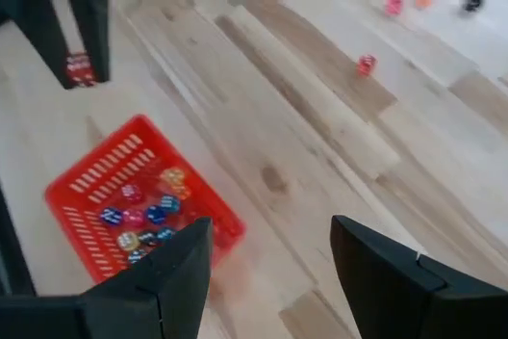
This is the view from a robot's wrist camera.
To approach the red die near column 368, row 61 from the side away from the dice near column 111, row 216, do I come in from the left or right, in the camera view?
Right

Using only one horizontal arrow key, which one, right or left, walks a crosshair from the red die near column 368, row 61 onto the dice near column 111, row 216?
Left

